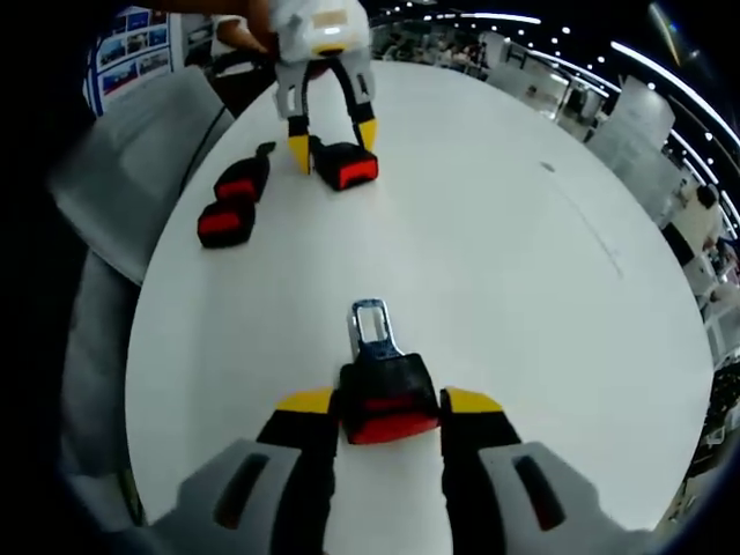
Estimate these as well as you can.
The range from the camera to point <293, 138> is 20.5 cm.
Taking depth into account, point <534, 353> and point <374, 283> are 13.9 cm apart.
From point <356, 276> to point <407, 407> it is 10.5 cm.
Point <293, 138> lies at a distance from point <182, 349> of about 21.8 cm.
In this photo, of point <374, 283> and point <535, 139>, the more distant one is point <535, 139>.
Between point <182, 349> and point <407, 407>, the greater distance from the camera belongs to point <182, 349>.
